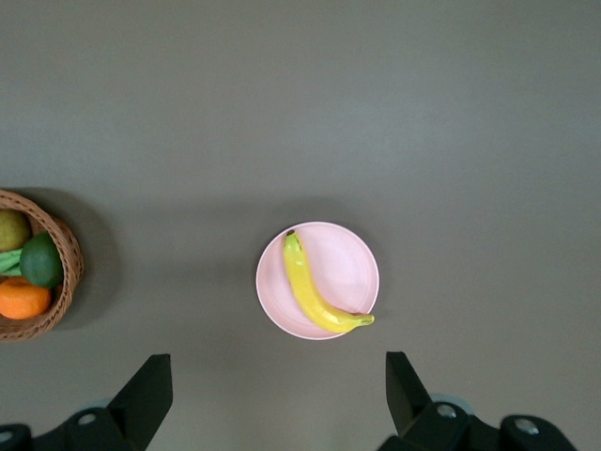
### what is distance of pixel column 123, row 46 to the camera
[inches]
22 in

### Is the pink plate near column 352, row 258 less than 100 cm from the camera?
yes

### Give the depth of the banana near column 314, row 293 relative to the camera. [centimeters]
57 cm

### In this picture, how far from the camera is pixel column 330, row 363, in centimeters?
63 cm

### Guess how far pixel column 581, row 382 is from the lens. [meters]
0.61 m

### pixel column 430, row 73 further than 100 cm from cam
no

